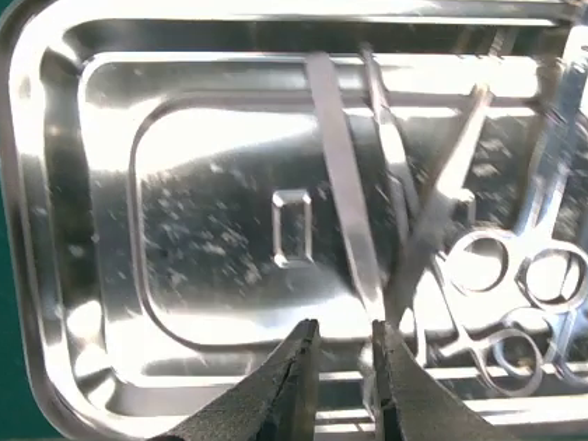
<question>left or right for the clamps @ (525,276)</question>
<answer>Right.</answer>
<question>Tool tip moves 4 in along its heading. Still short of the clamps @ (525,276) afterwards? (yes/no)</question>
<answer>No.</answer>
